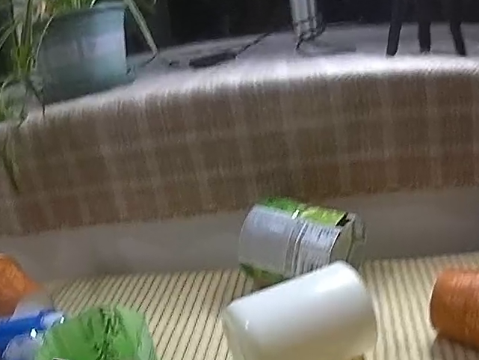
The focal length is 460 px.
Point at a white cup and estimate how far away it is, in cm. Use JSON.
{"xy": [302, 327], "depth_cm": 30.1}
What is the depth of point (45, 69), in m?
0.53
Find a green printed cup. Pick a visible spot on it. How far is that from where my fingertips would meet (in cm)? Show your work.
Where the fingertips would meet: pixel (274, 356), depth ~ 12.9 cm
Green printed cup: pixel (297, 236), depth ~ 39.3 cm
Ahead = object depth - fingertip depth = 39.3 - 12.9 = 26.4 cm
Right of the fingertips ~ 2.2 cm
Down from the fingertips ~ -3.0 cm
Distance = sqrt(ahead**2 + right**2 + down**2) = sqrt(26.4**2 + 2.2**2 + (-3.0)**2) = 26.7 cm
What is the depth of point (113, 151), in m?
0.46
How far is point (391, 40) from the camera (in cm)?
49.7
